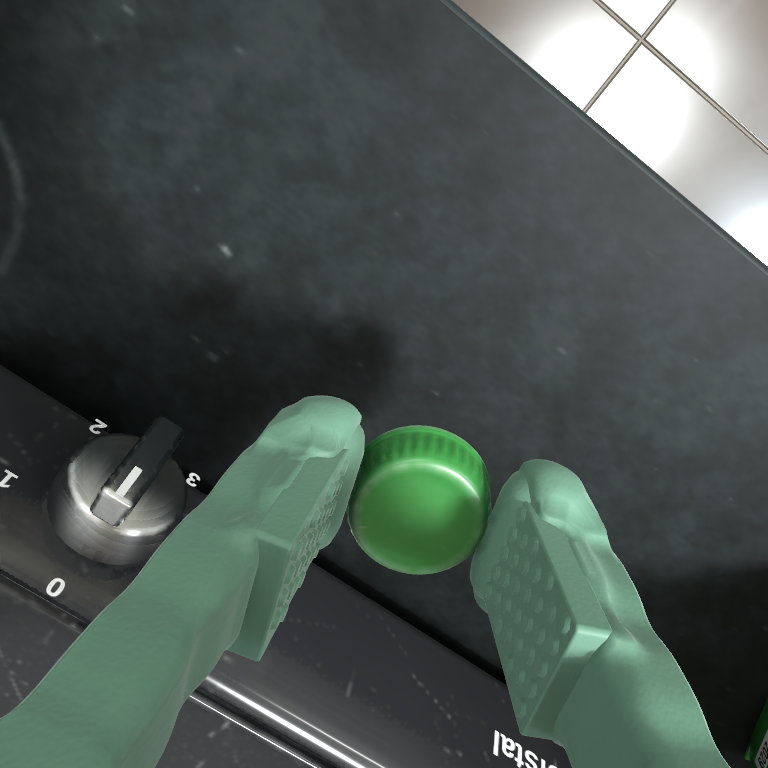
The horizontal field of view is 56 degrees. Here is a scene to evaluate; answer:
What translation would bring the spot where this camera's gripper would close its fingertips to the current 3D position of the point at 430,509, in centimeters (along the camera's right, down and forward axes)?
(0.2, 0.1, -0.6)

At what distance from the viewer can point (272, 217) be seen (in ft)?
0.64

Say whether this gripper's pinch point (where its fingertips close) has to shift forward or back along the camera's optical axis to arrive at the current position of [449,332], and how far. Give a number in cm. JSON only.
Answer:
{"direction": "forward", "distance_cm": 7.2}

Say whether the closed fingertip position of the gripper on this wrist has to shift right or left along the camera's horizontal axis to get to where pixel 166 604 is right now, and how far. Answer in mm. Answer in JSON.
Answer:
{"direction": "left", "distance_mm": 31}

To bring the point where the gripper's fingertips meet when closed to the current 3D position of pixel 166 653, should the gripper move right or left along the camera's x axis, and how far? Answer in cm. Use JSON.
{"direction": "left", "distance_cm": 2.9}

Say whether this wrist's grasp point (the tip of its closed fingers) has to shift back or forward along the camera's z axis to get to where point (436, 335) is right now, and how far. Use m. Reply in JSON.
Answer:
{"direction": "forward", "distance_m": 0.072}

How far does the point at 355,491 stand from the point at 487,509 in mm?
24

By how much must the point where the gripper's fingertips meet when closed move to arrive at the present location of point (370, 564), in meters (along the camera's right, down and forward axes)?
(-0.011, 0.039, 0.105)

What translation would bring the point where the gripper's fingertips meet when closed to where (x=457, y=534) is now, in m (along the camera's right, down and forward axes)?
(0.007, 0.006, -0.004)

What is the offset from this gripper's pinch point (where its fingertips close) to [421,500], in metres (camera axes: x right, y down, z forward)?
(0.000, -0.001, -0.006)

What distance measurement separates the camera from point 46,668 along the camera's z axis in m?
0.18

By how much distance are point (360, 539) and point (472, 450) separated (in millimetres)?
26

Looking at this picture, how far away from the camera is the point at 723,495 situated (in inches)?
8.67

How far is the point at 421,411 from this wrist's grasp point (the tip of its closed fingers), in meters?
0.08

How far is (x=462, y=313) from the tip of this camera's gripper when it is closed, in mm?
82

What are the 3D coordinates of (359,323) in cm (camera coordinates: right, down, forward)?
(-0.7, -1.7, 20.6)

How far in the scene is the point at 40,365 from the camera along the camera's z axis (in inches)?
8.59

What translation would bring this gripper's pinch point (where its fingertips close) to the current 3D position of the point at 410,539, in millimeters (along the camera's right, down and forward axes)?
(-2, 7, -3)

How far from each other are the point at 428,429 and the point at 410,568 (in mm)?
26

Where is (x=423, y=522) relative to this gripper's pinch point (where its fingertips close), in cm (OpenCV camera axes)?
(0.0, 0.4, -0.4)
